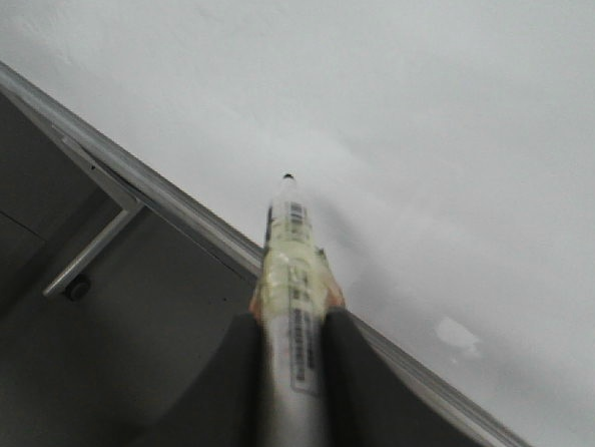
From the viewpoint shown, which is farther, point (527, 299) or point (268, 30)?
point (268, 30)

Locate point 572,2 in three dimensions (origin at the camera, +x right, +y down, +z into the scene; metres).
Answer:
(0.080, -0.065, 0.144)

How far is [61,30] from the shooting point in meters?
0.321

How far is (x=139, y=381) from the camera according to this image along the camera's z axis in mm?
1121

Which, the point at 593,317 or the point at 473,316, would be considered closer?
the point at 593,317

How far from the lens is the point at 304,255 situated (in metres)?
0.131

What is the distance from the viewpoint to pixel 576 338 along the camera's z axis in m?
0.189

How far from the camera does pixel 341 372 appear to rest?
87 mm

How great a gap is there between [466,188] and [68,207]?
1.151m

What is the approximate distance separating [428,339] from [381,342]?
2.7 centimetres

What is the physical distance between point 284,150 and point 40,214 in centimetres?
104.7

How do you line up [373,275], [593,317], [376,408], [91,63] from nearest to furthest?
[376,408] < [593,317] < [373,275] < [91,63]

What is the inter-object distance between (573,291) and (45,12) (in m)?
0.346

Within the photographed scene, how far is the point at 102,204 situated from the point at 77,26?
0.992 m

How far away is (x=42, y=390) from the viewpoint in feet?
3.763

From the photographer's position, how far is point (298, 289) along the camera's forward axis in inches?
4.67

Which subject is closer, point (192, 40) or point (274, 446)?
point (274, 446)

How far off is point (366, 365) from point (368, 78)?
0.141 metres

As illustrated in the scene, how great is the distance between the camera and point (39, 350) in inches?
46.84

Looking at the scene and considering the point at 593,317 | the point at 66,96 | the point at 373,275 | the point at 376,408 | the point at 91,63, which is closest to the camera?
the point at 376,408

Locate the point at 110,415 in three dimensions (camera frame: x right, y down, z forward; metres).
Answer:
(-0.413, 0.424, 1.098)

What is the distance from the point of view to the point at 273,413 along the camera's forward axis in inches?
3.57

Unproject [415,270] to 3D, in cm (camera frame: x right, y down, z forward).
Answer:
(5.3, 2.1, 22.2)
